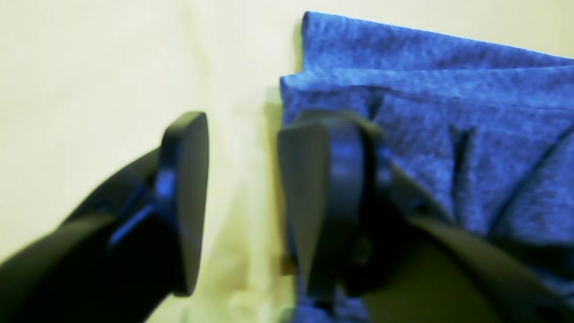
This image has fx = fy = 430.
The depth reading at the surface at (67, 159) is 0.177 meters.
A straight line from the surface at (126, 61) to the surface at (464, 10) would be 0.181 meters long.
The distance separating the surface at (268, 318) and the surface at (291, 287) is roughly 0.018 meters.
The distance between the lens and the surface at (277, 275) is 0.203 meters.
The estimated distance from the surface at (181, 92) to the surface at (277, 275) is 0.097 meters.
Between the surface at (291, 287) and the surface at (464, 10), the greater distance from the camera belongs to the surface at (464, 10).
